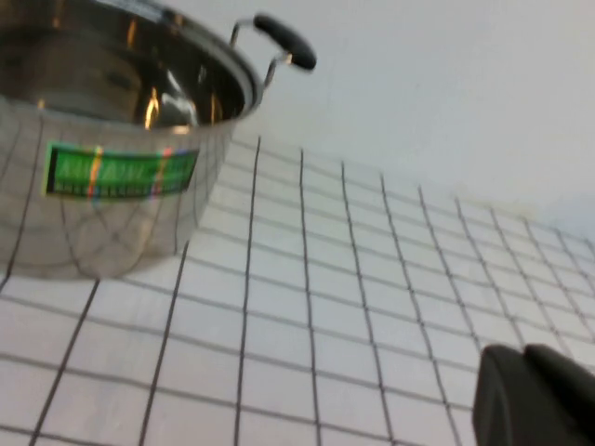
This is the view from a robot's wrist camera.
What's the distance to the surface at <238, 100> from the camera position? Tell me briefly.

About 37.9 centimetres from the camera.

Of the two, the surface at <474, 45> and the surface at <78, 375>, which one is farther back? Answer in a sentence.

The surface at <474, 45> is further away.

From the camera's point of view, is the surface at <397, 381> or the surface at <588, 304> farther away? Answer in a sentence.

I'd go with the surface at <588, 304>.

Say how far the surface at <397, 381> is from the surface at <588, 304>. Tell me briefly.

Around 30.6 centimetres.

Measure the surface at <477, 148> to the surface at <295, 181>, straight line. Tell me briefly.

roughly 22.0 centimetres

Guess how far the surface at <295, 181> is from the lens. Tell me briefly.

55.4 centimetres from the camera.

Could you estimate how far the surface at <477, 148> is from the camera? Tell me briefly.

Roughly 62.9 centimetres from the viewpoint.

